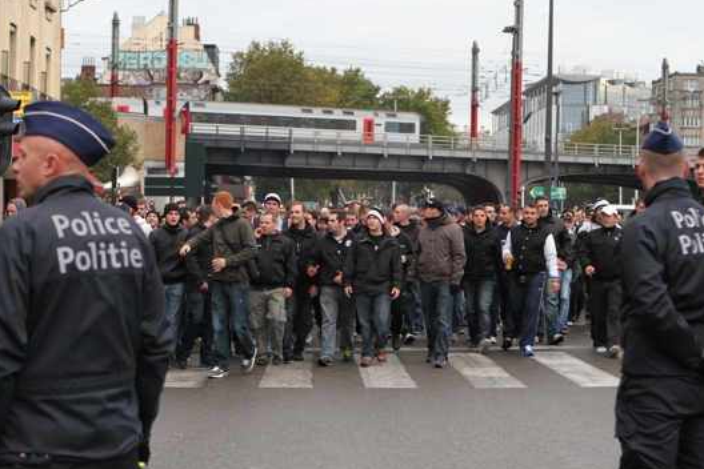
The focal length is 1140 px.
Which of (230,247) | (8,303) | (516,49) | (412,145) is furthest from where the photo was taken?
(412,145)

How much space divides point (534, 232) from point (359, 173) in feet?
191

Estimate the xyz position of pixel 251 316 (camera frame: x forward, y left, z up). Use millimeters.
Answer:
(13042, 1150, -936)

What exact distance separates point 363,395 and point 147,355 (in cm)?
720

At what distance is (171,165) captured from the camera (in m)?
34.6

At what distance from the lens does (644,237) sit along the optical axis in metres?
4.78

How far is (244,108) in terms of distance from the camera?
6855cm

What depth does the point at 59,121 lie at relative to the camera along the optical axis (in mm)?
3700

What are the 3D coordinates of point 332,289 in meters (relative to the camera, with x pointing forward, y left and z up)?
(13.92, 0.24, -0.67)

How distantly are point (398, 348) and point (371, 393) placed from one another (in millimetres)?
4294

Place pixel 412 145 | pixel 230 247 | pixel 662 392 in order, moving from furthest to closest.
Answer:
pixel 412 145
pixel 230 247
pixel 662 392

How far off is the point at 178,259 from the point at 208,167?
57026mm

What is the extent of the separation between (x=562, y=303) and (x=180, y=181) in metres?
11.8

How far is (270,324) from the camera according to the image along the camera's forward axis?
13.6 meters

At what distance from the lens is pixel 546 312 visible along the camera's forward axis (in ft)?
51.9

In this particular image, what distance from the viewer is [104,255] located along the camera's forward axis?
361cm

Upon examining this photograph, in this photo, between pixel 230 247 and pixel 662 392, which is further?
pixel 230 247

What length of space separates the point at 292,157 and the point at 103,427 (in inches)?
2446

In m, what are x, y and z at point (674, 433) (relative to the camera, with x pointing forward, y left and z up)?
(4.67, -1.31, -0.81)

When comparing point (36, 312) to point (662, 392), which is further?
point (662, 392)

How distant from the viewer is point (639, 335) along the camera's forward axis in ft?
15.9

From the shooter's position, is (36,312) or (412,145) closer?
(36,312)

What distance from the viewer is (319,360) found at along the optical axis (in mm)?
13476
